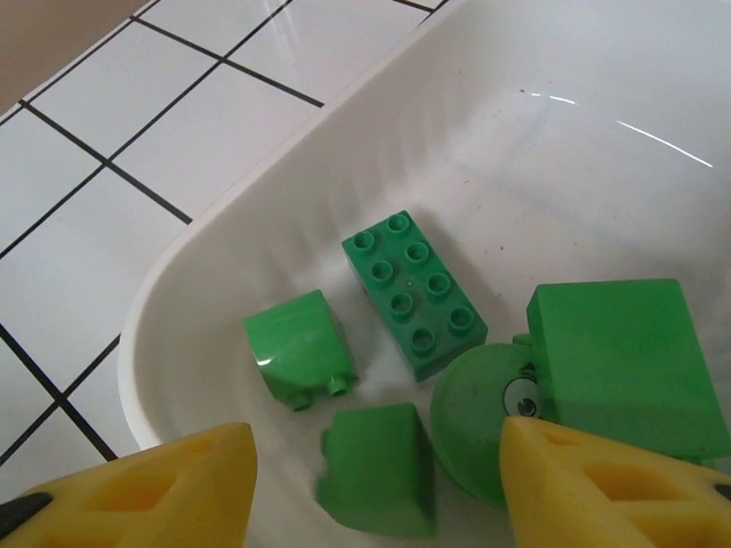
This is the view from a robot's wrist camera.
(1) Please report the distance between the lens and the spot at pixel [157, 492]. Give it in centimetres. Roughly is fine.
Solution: 7 centimetres
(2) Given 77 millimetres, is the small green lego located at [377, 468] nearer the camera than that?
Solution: no
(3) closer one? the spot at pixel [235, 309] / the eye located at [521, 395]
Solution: the eye located at [521, 395]
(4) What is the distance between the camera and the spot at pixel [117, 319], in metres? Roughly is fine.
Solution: 0.22 metres
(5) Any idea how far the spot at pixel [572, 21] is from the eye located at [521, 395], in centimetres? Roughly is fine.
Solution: 17 centimetres
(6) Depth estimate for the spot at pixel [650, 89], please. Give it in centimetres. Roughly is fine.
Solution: 19 centimetres
